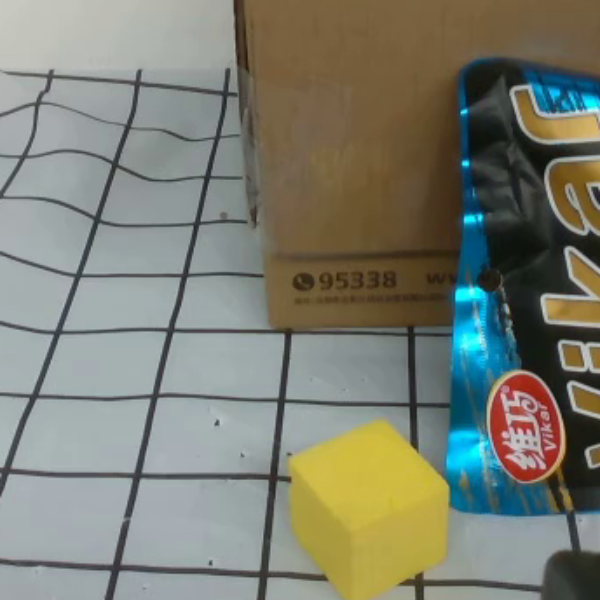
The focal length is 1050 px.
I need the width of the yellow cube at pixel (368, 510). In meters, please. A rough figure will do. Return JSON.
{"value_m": 0.05}
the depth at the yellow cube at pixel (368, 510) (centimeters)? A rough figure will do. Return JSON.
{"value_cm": 32}
